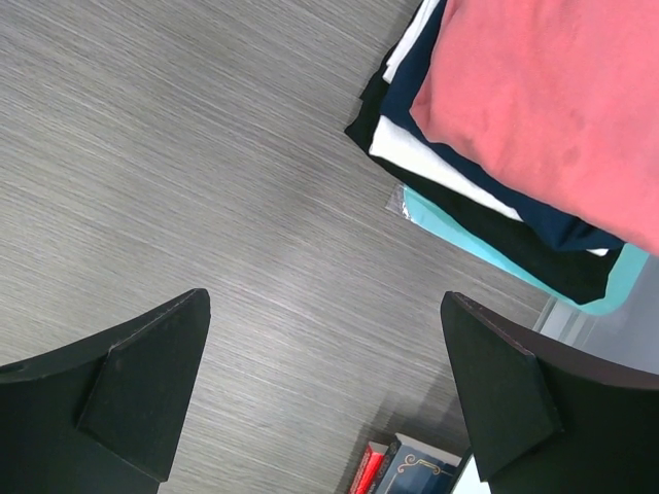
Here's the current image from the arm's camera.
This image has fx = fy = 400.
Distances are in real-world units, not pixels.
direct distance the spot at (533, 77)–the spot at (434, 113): 66 mm.
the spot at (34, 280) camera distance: 303 mm.
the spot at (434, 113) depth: 238 mm.
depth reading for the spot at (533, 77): 241 mm.
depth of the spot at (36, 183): 294 mm.
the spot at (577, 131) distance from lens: 245 mm.
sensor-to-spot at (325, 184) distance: 325 mm.
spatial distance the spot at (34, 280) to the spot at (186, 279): 112 mm.
